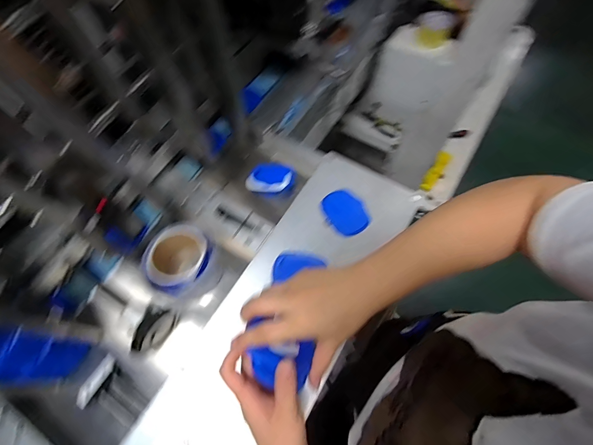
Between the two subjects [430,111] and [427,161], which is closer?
[430,111]

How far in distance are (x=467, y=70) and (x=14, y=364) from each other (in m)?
1.098

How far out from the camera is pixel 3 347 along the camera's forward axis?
0.353m

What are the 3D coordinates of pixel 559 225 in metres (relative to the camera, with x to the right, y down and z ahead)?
(0.217, 0.003, 0.263)

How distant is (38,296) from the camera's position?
17.33 inches

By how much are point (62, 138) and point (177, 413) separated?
40.0 centimetres

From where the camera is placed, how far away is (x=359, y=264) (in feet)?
1.134

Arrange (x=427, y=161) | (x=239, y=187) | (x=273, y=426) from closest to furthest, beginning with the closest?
(x=273, y=426) < (x=239, y=187) < (x=427, y=161)

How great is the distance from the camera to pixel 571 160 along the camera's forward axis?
65.75 inches

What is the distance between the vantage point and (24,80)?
38.5cm

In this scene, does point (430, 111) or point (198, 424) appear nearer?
point (198, 424)

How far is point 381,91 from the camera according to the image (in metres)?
1.023

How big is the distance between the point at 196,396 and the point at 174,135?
414mm

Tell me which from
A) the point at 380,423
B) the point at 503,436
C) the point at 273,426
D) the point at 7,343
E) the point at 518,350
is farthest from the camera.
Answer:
the point at 7,343

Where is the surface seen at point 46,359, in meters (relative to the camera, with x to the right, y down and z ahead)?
(-0.327, 0.179, 0.416)

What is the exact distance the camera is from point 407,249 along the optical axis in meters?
0.340

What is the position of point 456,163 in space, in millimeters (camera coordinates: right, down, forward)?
(772, -283, 1538)

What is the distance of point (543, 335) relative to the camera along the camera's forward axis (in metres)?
0.219

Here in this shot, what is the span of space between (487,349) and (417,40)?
0.861 m

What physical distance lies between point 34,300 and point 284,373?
372 millimetres

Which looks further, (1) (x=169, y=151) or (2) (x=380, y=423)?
(1) (x=169, y=151)

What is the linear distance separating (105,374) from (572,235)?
577 mm

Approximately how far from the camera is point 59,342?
0.425 metres
